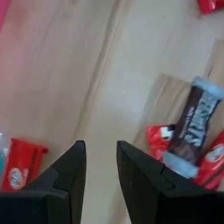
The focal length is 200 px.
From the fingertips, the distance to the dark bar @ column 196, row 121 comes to 4.6 inches.
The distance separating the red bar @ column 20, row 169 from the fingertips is 4.4 inches.
